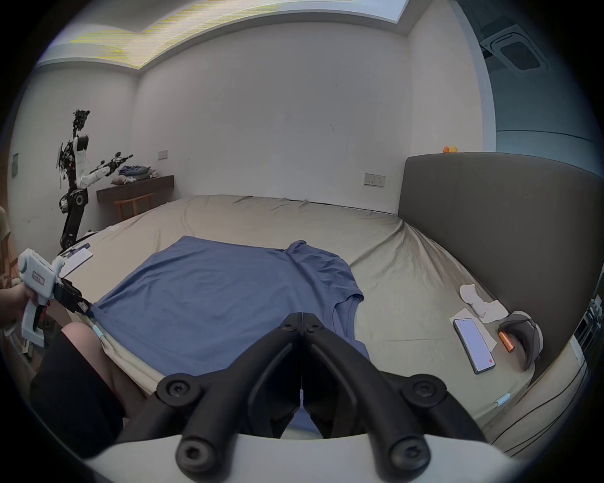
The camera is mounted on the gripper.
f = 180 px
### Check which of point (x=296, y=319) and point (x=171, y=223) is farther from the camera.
point (x=171, y=223)

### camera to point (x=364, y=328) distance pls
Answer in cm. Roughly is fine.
33

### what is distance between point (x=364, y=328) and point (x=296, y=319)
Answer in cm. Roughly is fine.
29

